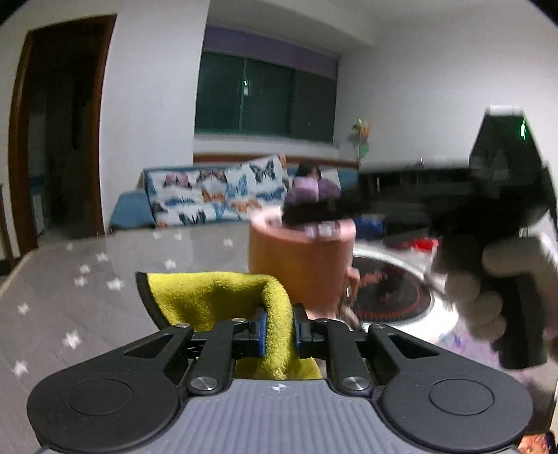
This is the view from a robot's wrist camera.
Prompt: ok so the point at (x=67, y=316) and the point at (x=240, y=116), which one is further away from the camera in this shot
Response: The point at (x=240, y=116) is deeper.

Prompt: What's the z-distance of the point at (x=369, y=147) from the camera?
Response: 289cm or so.

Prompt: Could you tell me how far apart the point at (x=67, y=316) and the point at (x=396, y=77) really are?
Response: Around 330cm, point to point.

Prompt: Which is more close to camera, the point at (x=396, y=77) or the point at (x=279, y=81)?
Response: Should be the point at (x=396, y=77).

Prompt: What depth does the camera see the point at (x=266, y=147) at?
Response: That's 285cm.

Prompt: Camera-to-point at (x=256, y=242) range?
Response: It's about 18cm away.

